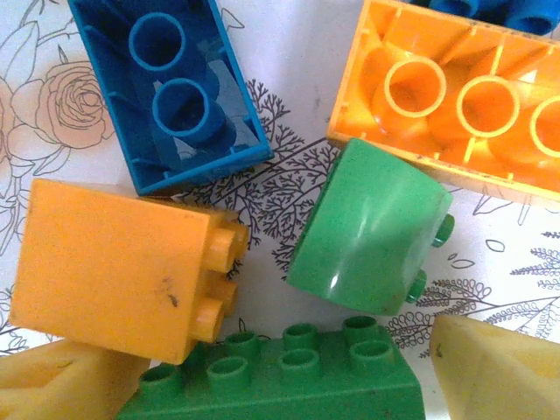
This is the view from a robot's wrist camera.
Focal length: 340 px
**Need to know how long the orange brick at 114,271 is before moving on. Give it in cm. A rough figure will do.**
Approximately 5 centimetres.

**What's the range from the camera to the orange brick at 114,271 in cm? A rough figure will do.**
Approximately 7 centimetres.

**how far apart the green studded brick at 289,381 and the upturned orange-yellow brick at 455,105
Give it in cm. A rough figure will do.**
Approximately 7 centimetres.

